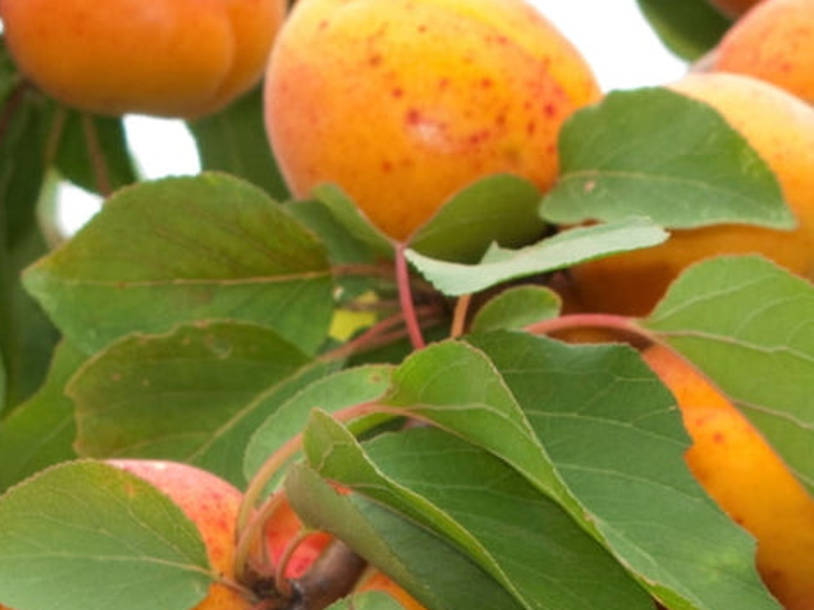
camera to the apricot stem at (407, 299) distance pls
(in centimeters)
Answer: Its depth is about 43.8cm.
